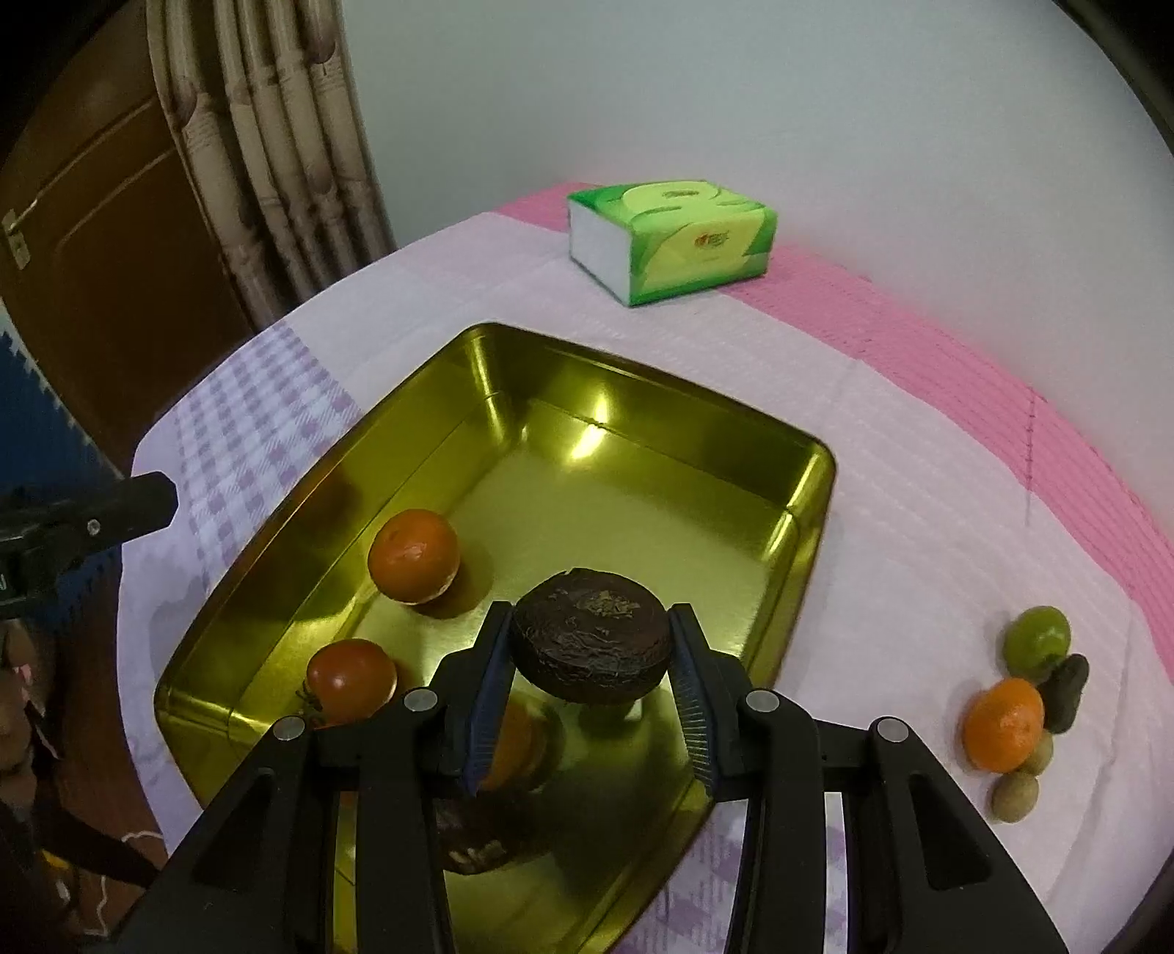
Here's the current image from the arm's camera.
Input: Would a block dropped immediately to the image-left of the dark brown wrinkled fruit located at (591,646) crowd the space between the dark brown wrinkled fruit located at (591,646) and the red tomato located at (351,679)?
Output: Yes
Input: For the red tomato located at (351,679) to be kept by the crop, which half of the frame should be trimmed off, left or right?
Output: Right
